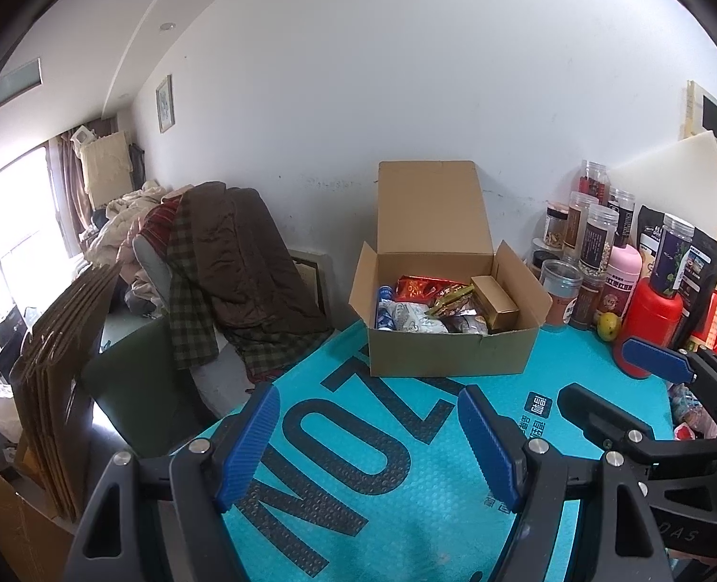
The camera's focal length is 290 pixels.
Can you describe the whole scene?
In a white-walled room, a table with a teal covering holds an open cardboard box of packaged items and a cluster of jars, bottles and pouches. To the left are chairs draped with brown and plaid fabric, a stack of flattened cardboard and a bright window. Dark gripper parts with blue pads fill the foreground.
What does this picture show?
Black gripper fingers with blue pads reach over a table where an open cardboard box holds assorted packets, with jars and bottles grouped to its right.
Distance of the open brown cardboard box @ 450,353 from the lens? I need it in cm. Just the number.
35.7
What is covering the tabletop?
A teal, bubble-textured sheet with large dark lettering covers it.
